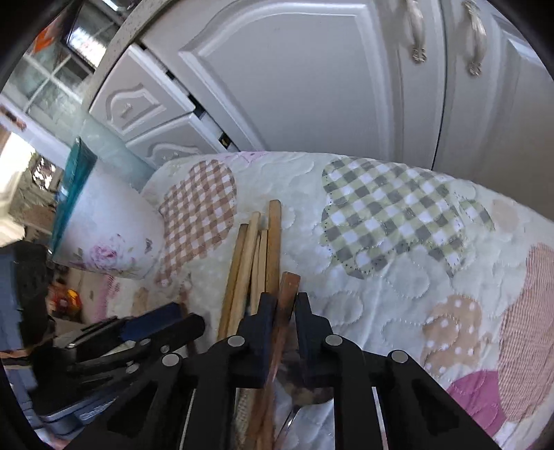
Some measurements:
Estimate the camera's range to the spot at pixel [404, 273]. Reply in plain English.
=> The distance from the camera to the spot at pixel [404, 273] is 11.0 cm.
Would the brown wooden handle at [287, 297] be farther from the viewpoint than the spot at pixel [383, 119]? (Y/N)
=> N.
Which object has the greater depth, the chopsticks at [256, 249] or the spot at pixel [152, 356]? Reply in plain English.
=> Out of the chopsticks at [256, 249] and the spot at pixel [152, 356], the one further from the camera is the chopsticks at [256, 249].
Please tell me the depth of the spot at pixel [211, 166] as seen from the camera. Reply in plain English.
=> The spot at pixel [211, 166] is at a depth of 21.7 cm.
Say how far the brown wooden handle at [287, 297] is from the chopsticks at [256, 249]. Reply in plain English.
=> A straight line from the brown wooden handle at [287, 297] to the chopsticks at [256, 249] would be 4.5 cm long.
If I'm looking through this camera, how far away is the spot at pixel [238, 409]? Reply in plain English.
=> Along the camera's viewing axis, the spot at pixel [238, 409] is 11.5 cm out.
is the spot at pixel [428, 324] closer than 5 cm to the camera
(Y/N)
=> N.
